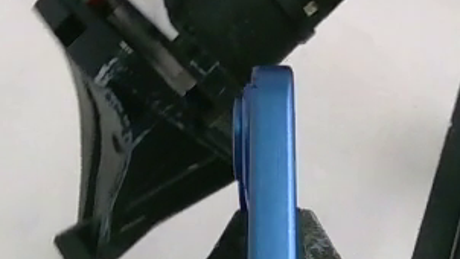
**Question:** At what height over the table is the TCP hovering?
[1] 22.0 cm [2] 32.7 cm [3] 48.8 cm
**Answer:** 2

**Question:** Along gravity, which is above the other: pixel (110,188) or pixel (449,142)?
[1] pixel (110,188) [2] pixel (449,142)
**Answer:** 1

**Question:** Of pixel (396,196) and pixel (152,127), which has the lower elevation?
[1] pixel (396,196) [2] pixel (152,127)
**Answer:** 1

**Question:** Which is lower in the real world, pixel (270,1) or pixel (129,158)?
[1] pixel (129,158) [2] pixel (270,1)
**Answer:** 1

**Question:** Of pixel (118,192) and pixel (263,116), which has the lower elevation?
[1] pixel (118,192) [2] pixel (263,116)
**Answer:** 1

